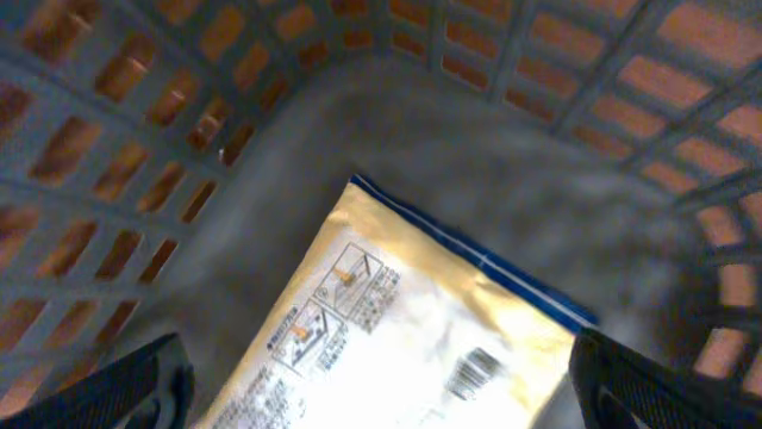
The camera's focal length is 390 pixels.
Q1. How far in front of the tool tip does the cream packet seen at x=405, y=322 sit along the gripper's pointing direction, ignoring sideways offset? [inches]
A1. Approx. 2.9in.

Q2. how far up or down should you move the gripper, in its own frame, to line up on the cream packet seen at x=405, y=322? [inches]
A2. Move 2.2in down.

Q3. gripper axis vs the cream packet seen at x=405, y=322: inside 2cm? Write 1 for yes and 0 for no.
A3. 0

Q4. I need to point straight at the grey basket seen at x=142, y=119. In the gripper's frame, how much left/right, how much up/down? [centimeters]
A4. Go 9.4cm left and 4.0cm up.

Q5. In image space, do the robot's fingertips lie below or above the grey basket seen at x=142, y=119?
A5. In the photo, the robot's fingertips are below the grey basket seen at x=142, y=119.

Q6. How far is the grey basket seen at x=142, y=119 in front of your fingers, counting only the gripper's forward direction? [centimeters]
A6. About 8.1cm.

